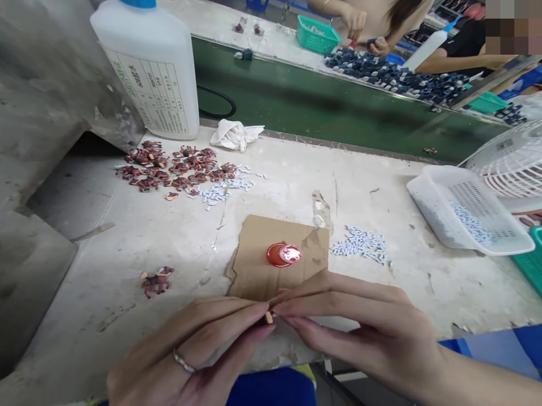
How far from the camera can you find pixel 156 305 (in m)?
0.167

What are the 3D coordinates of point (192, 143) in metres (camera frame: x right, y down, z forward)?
(-0.121, -0.120, 0.266)

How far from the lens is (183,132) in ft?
0.819

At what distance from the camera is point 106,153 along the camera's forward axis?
0.223 m

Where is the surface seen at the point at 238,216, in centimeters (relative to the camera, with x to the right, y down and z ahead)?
(-4.5, 2.5, 23.9)

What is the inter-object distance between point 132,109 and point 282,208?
0.256 meters

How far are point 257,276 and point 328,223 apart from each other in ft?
0.486

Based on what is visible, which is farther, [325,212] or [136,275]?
[325,212]

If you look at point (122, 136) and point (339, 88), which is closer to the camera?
point (122, 136)

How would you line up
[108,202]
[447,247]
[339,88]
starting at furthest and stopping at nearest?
[339,88]
[447,247]
[108,202]

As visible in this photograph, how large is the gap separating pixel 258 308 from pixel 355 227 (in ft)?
0.724

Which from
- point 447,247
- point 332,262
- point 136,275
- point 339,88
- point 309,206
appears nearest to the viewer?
point 136,275

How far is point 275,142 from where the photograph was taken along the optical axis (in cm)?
33.0

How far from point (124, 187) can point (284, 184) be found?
0.219m

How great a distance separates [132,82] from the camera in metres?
0.172

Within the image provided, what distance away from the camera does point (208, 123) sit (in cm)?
30.3

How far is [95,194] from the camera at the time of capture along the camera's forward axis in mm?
199

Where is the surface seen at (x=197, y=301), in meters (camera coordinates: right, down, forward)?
(-0.057, 0.101, 0.133)

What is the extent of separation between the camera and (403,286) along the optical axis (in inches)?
10.26

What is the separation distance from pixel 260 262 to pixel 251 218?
74 mm

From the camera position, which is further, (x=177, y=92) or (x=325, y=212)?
(x=325, y=212)

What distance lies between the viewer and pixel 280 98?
0.419 metres

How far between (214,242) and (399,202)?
0.357 metres
